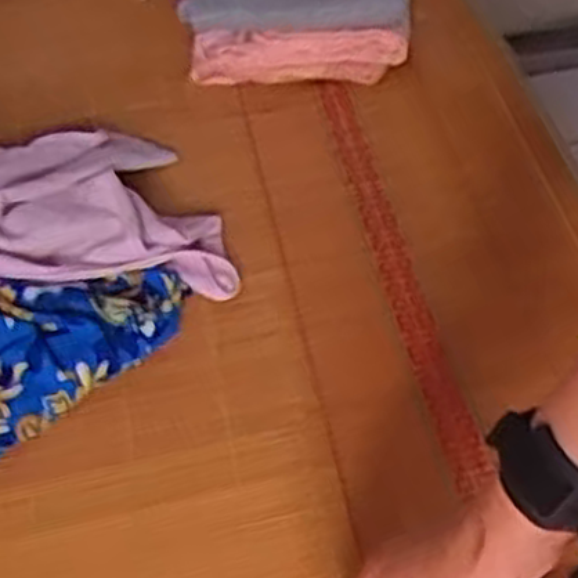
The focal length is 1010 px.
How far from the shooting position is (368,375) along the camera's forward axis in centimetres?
66.9

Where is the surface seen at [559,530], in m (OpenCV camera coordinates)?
(0.112, 0.100, 0.404)

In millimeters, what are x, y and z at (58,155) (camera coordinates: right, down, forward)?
(-170, -99, 789)

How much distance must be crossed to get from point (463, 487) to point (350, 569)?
0.089 metres

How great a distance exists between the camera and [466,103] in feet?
2.920

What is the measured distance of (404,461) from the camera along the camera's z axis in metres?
0.623

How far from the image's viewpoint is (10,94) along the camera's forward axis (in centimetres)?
101.3

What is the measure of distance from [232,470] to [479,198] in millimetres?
319

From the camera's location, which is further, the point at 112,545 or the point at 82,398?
the point at 82,398

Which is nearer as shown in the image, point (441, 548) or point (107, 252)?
point (441, 548)

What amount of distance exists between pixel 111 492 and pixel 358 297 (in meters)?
0.224

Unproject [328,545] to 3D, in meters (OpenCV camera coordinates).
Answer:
(0.023, 0.151, 0.586)

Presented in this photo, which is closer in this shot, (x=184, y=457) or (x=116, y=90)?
(x=184, y=457)

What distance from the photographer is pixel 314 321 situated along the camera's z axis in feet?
2.330

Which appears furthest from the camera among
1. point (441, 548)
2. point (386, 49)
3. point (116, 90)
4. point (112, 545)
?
point (116, 90)

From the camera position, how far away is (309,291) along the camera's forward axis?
2.408 ft

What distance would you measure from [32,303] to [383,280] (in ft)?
0.800

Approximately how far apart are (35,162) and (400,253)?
0.907ft

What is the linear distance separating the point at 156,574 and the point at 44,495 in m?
0.089

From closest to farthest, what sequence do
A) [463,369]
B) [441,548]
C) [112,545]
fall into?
[441,548] → [112,545] → [463,369]

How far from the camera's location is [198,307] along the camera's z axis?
0.717 metres

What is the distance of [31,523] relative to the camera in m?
0.613

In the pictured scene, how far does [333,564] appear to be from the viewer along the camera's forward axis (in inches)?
22.73
